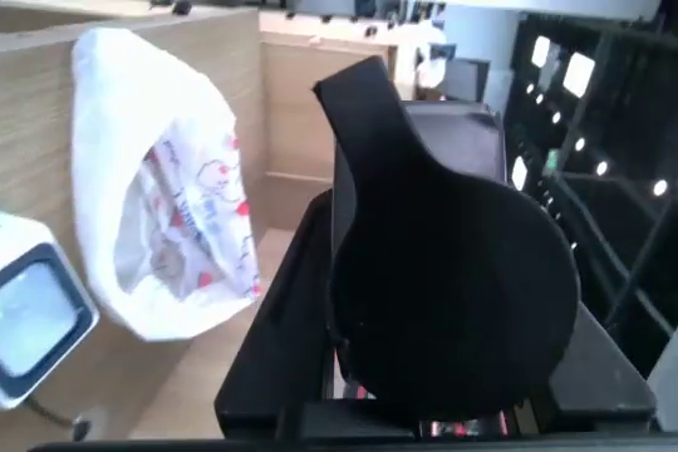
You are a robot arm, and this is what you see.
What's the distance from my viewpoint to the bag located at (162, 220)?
The bag located at (162, 220) has a depth from the camera of 53.2 cm.
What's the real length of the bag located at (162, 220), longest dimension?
From one end to the other, the bag located at (162, 220) is roughly 32.1 cm.
